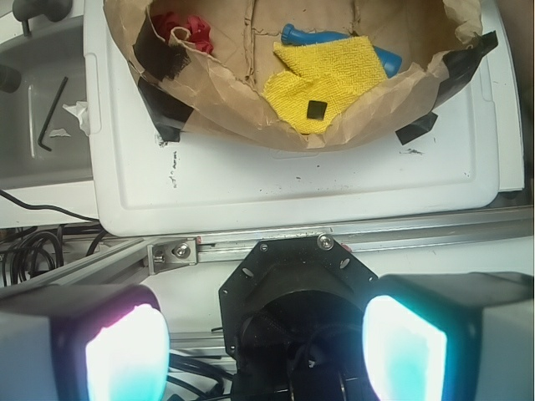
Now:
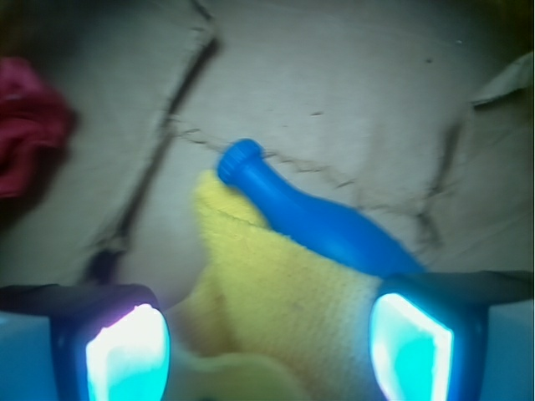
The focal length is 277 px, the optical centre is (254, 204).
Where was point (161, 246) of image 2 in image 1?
[267, 74]
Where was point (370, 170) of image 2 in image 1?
[330, 24]
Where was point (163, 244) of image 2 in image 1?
[267, 73]
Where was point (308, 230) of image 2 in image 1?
[318, 41]
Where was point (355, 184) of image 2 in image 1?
[326, 30]
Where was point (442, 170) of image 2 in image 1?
[354, 16]
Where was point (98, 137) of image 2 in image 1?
[223, 45]
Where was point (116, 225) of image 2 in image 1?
[248, 72]
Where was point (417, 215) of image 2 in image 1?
[350, 34]
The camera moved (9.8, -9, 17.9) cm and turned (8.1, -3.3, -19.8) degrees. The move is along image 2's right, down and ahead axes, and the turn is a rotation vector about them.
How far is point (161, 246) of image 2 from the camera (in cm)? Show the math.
Match in image 1: (267, 74)
Lens distortion: small
Without the rotation = (267, 74) rotated by (-8.1, 3.3, 19.8) degrees = (317, 132)
Parallax in x = 317 - 161 = 156 px
Pixels from centre = 317 - 254 = 63 px
Depth = (focal length * move right - pixels from centre * move ahead) / parallax = (277 * 9.8 - 63 * 17.9) / 156 = (2714.6 - 1127.7) / 156 = 1586.9 / 156 = 10.2 cm
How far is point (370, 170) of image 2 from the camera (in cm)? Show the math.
Match in image 1: (330, 24)
Lens distortion: too large to triangulate
Depth: about 10.0 cm
